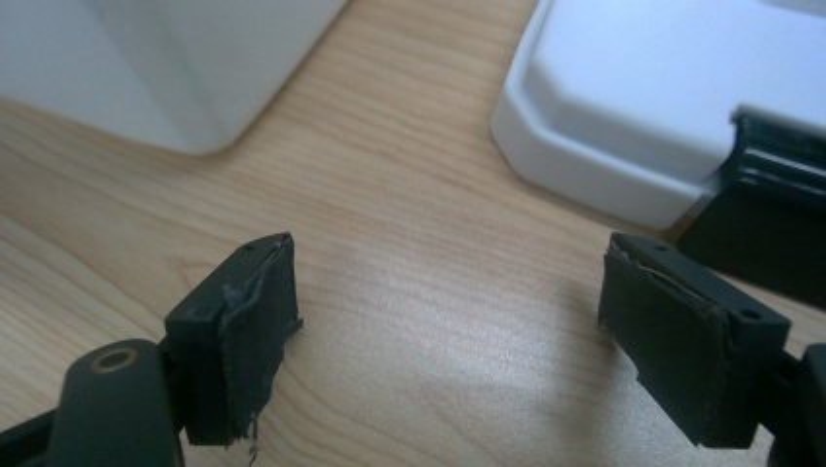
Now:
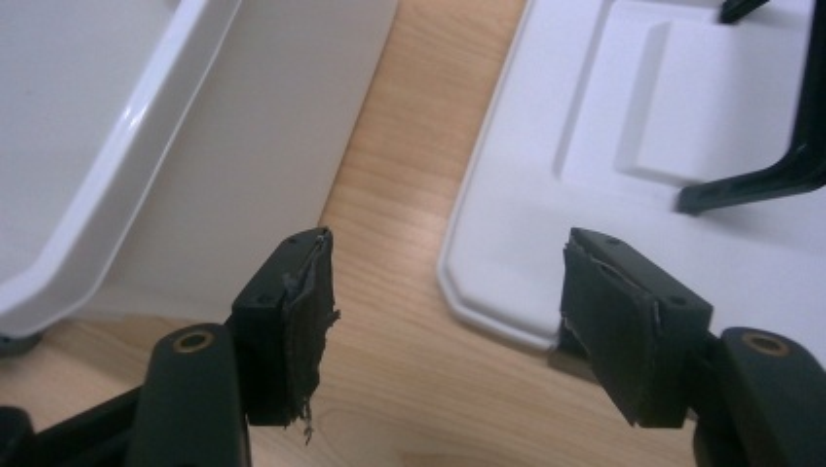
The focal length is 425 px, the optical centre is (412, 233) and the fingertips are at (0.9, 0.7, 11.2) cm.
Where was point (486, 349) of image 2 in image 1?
[568, 227]
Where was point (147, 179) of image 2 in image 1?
out of view
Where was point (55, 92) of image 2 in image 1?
out of view
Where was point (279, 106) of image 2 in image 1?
out of view
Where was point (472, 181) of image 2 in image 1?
out of view
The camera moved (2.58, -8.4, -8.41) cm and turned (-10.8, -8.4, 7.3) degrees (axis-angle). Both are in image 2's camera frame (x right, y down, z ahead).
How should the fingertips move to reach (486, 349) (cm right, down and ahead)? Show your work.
Match in image 1: (568, 227)
Lens distortion: small
Without the rotation = (568, 227) rotated by (10.8, 8.4, -7.3) degrees = (641, 116)
Disparity in y = 116 − 349 = -233 px
Pixels from centre = 116 − 233 = -117 px
Depth = (focal length × move down − pixels from centre × move ahead) / disparity = (425 × (-8.4) − (-117) × (-8.41)) / (-233) = (-3570 − 983.97) / (-233) = -4553.97 / (-233) = 19.5 cm
Right of the camera = (x − centre x) × depth / focal length = (486 − 412) × 19.5 / 425 = 3.4 cm
Down from the camera = (y − centre y) × depth / focal length = (349 − 233) × 19.5 / 425 = 5.3 cm
Offset = (right, down, depth) − fingertips = (3.4, 5.3, 19.5) − (0.9, 0.7, 11.2) = (2.5, 4.6, 8.3) cm
Would closing now pinch that exact spot? no
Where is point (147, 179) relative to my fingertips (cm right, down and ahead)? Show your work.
Match in image 1: out of view, so can't triangulate
Estimated depth ≈ 10.9 cm
Right of the camera = (x − centre x) × depth / focal length = (147 − 412) × 10.9 / 425 = -6.8 cm
Down from the camera = (y − centre y) × depth / focal length = (179 − 233) × 10.9 / 425 = -1.4 cm
Offset = (right, down, depth) − fingertips = (-6.8, -1.4, 10.9) − (0.9, 0.7, 11.2) = (-7.7, -2.1, -0.3) cm
Would closing now pinch that exact spot? no
